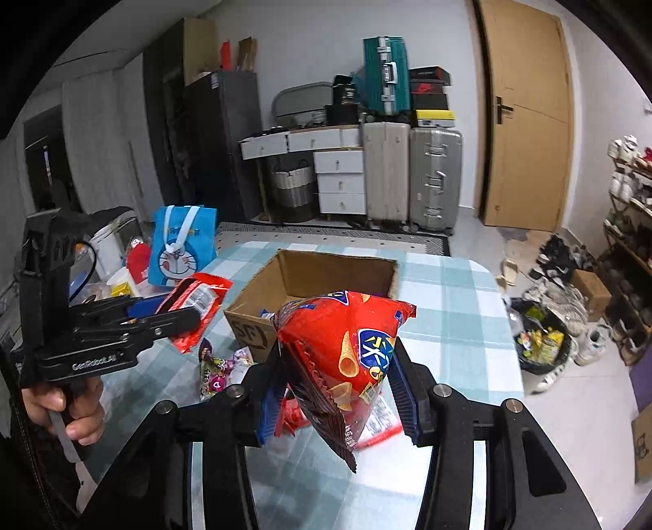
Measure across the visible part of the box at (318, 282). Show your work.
Actual size ≈ 23.9 cm
Edge pixels: (230, 325), (370, 257)
Apparent size = √((370 − 230)² + (325 − 257)²) = 156 px
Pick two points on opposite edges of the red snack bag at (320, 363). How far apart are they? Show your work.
Actual size ≈ 4.5 cm
Edge pixels: (280, 348), (379, 386)
Apparent size = √((379 − 280)² + (386 − 348)²) = 106 px
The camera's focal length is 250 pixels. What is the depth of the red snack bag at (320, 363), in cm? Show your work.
Distance from the camera = focal length × actual size ÷ apparent size = 250 × 4.5 ÷ 106 = 10.6 cm
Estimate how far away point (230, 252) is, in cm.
85.6
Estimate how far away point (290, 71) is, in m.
2.07
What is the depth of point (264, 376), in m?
0.09
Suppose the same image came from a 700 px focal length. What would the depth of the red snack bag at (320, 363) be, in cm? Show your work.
Distance from the camera = focal length × actual size ÷ apparent size = 700 × 4.5 ÷ 106 = 29.7 cm
